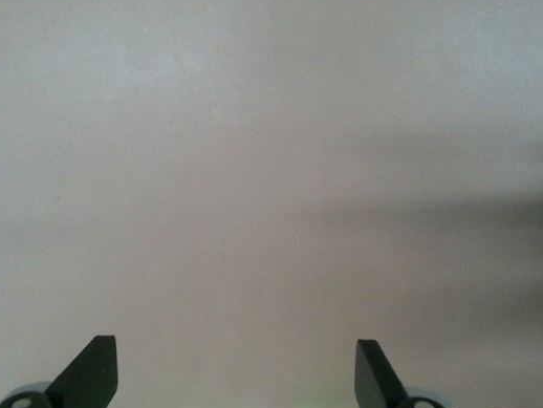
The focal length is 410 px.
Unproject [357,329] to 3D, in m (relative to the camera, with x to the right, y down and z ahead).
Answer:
(0.133, 0.194, 0.626)

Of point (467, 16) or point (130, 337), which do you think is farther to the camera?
point (130, 337)

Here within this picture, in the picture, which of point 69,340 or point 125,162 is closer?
point 125,162

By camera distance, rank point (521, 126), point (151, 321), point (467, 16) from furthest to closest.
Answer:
point (151, 321)
point (521, 126)
point (467, 16)

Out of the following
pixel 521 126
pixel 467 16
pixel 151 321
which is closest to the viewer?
pixel 467 16

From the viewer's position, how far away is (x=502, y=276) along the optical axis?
59.7 cm

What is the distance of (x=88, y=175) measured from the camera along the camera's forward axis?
1.884 feet

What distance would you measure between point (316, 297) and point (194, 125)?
30.8 cm

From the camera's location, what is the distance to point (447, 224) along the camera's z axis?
1.899 ft

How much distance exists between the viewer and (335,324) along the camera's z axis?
0.62 metres

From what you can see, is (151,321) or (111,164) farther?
(151,321)

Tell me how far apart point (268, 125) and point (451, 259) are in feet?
1.07

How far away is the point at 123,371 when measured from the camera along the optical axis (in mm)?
659

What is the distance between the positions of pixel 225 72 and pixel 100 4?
0.18 meters

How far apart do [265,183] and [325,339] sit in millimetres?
265

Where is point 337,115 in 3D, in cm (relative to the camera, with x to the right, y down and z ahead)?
(8.7, -11.7, 54.4)

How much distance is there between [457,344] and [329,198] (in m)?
0.31

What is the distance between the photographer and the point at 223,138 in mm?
556

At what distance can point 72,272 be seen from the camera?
614 mm

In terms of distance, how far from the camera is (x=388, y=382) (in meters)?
0.12

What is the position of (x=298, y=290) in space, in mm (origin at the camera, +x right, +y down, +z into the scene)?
(40, 129, 611)

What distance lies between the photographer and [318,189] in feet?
1.87

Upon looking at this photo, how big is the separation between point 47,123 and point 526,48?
63.9cm
